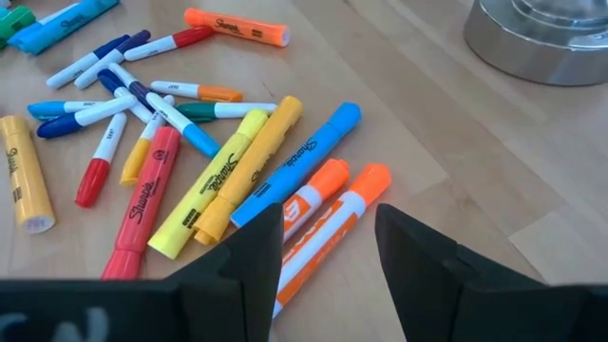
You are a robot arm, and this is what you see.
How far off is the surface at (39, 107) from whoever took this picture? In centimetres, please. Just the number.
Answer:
26.5
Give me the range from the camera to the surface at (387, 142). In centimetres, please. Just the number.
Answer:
22.2
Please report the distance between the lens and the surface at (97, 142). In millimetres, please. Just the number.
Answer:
249
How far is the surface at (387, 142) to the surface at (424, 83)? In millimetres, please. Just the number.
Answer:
70
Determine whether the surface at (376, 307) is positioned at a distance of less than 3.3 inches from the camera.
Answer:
no
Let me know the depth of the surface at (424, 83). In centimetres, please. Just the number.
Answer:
25.1
